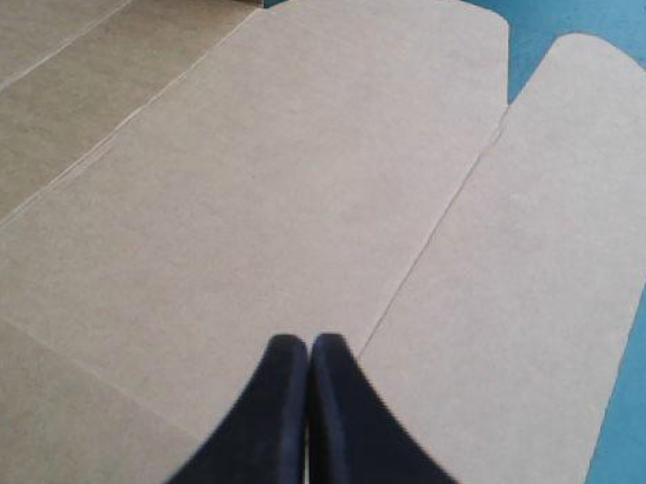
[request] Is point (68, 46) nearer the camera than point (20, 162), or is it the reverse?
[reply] Point (20, 162) is nearer.
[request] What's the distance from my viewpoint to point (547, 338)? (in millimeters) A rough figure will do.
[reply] 321mm, roughly.
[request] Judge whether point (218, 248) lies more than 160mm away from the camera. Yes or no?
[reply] Yes.
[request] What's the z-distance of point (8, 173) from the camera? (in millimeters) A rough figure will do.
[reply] Estimated at 373mm.
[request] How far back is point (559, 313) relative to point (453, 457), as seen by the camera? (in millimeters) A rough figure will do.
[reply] Point (559, 313) is 47mm farther back.
